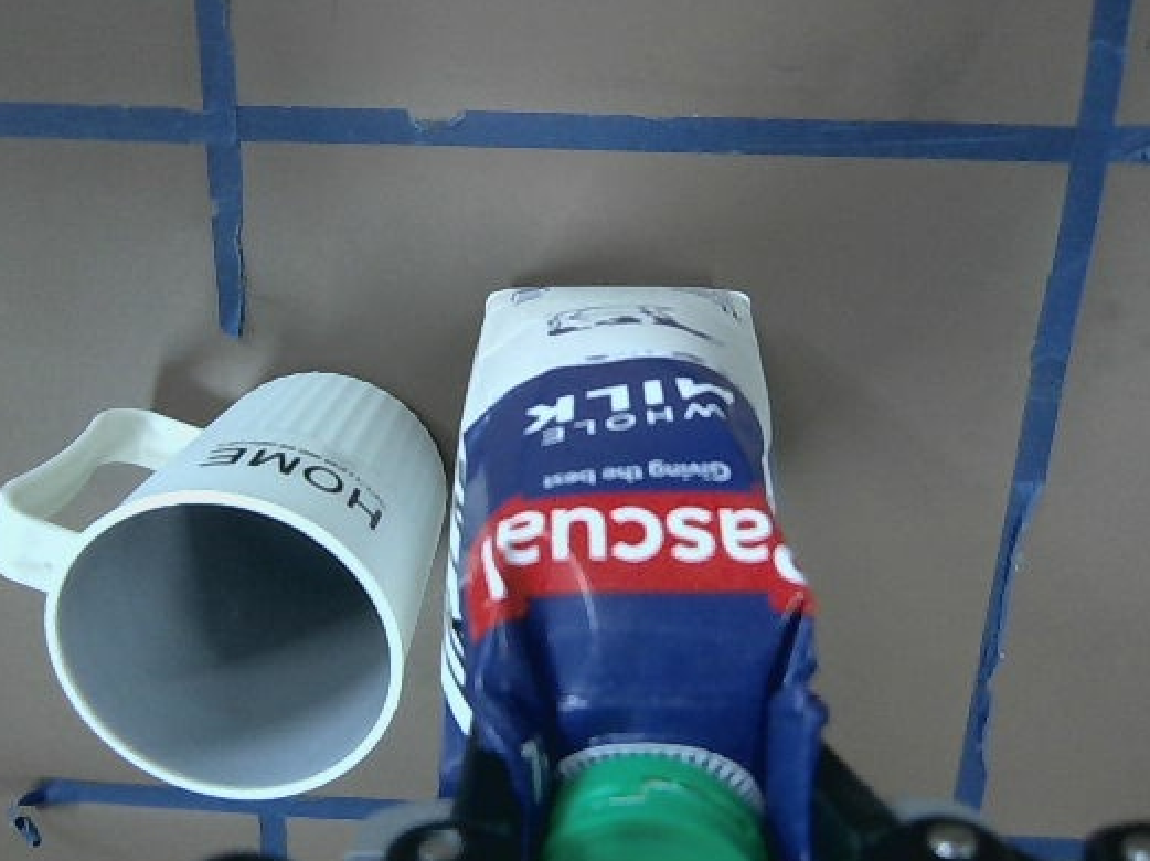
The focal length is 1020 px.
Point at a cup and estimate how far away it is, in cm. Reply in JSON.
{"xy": [235, 612], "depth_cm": 30.2}
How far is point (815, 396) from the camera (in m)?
0.307
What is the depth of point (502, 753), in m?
0.133
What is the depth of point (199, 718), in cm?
26.3
